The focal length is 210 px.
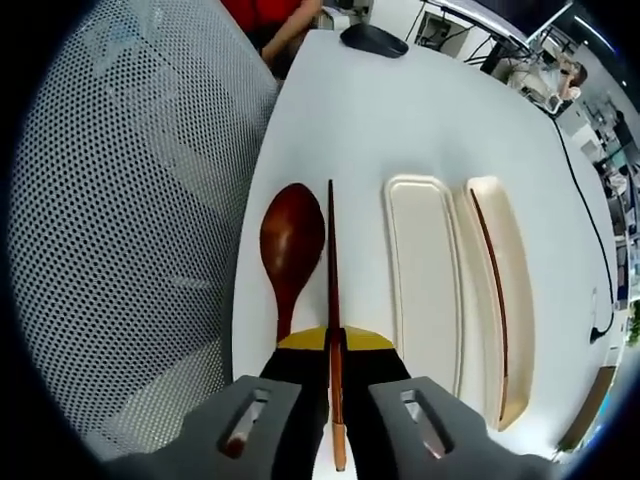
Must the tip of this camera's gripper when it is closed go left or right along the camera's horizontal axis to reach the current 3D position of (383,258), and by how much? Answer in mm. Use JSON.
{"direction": "right", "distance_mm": 23}

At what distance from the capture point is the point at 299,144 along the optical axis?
0.159 metres

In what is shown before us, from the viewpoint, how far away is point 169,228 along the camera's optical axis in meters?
0.104

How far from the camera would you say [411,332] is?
124 mm

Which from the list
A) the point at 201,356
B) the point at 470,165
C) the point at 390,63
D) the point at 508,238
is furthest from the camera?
the point at 390,63

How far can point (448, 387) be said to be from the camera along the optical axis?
111mm

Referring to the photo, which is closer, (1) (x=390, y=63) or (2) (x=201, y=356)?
(2) (x=201, y=356)

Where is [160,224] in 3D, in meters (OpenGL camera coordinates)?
(-0.103, 0.006, -0.098)

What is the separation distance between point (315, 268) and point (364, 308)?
40 mm

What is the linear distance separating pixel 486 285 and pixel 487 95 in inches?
12.12

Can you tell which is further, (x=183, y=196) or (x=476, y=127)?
(x=476, y=127)

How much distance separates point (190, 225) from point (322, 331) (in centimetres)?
10.8

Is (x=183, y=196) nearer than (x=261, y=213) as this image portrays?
Yes

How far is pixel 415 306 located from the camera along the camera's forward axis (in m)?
0.129

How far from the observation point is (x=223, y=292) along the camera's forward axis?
0.485 ft

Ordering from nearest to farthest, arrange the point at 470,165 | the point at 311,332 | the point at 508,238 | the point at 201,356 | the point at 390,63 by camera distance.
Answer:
the point at 311,332, the point at 201,356, the point at 508,238, the point at 470,165, the point at 390,63

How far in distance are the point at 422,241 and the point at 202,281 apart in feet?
0.526

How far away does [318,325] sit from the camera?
4.86 inches

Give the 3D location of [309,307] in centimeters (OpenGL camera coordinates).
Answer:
(-1.3, -4.6, -12.6)

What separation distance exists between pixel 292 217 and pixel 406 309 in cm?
9.5

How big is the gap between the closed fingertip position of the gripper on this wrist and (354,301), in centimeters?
1.3

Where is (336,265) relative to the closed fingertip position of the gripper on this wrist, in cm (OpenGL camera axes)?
(-0.8, 3.6, -0.3)

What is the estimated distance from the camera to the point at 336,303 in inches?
4.68

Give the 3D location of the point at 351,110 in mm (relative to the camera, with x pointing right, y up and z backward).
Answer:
(19, 115, -174)

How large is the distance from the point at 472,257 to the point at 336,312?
0.374 feet

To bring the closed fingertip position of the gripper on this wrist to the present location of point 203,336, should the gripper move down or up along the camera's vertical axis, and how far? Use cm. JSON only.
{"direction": "down", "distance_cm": 2.1}

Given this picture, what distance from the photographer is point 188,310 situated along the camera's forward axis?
4.55 inches
